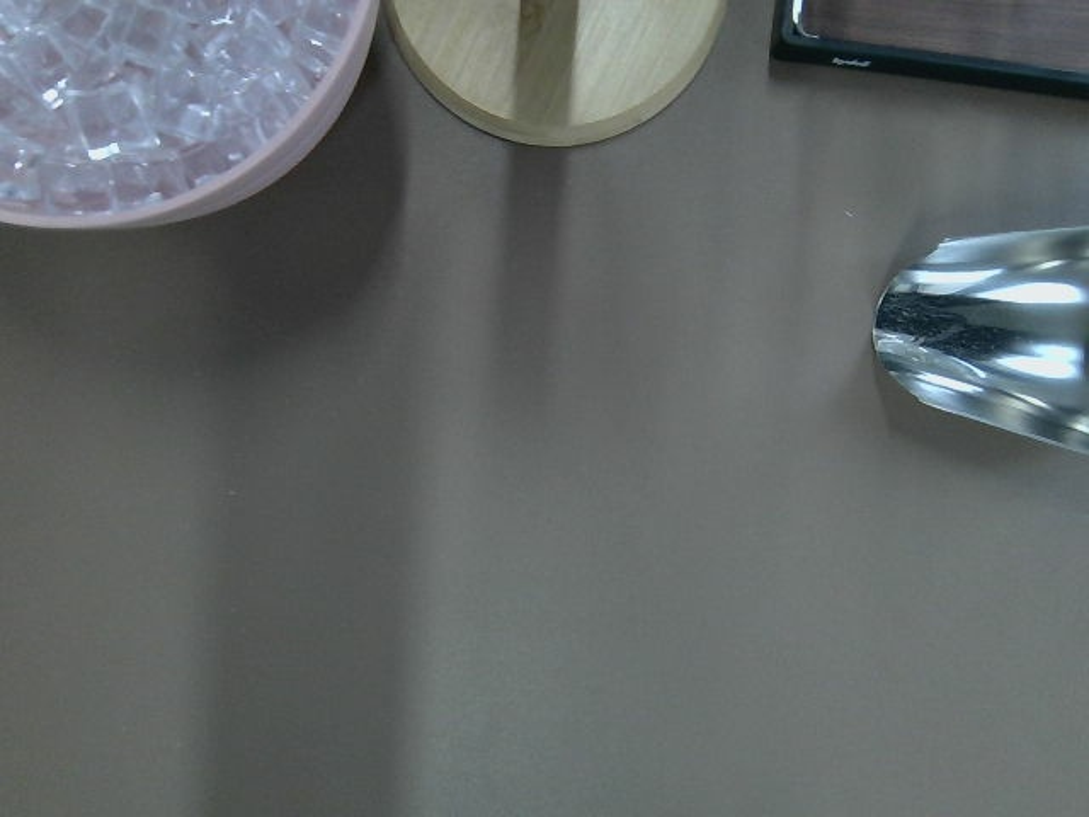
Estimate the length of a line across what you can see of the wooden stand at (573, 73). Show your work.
Physical span ≈ 12.2 cm
Endpoints: (416, 73), (696, 73)
Apparent span = 696 − 416 = 280 px
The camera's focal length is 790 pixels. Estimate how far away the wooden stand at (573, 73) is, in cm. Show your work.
Depth = focal length × physical span ÷ apparent span = 790 × 12.2 ÷ 280 = 34.4 cm
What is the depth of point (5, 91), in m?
0.288
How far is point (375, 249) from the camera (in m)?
0.348
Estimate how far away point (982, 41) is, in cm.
34.7
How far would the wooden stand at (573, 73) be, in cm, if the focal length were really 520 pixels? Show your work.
Depth = focal length × physical span ÷ apparent span = 520 × 12.2 ÷ 280 = 22.7 cm
